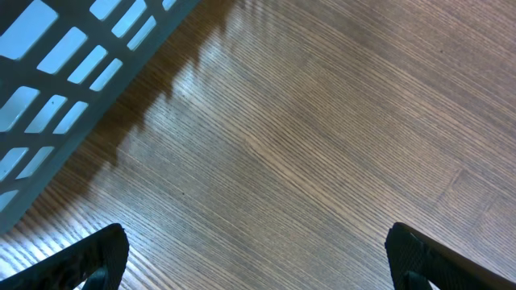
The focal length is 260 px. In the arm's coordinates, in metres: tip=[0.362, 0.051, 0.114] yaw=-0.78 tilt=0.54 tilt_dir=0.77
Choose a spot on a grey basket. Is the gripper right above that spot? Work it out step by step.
Grey basket: at (79, 44)
Where the gripper would land: (255, 199)
Error right in the picture ~ -0.095 m
Error up in the picture ~ 0.090 m
Picture right, in the arm's axes = (cos(yaw), sin(yaw)) = (cos(-0.78), sin(-0.78)) = (0.711, -0.703)
Picture up, in the arm's axes = (-sin(yaw), cos(yaw)) = (0.703, 0.711)
Move = error right * picture right + error up * picture up = -0.095 * (0.711, -0.703) + 0.090 * (0.703, 0.711) = (-0.004, 0.131) m
Target = tip + move = (0.362, 0.051) + (-0.004, 0.131) = (0.358, 0.182) m
Length of the move = sqrt((-0.004)**2 + 0.131**2) = 0.131 m
Lined up (within 0.02 m)? 0.131 >= 0.02, so no
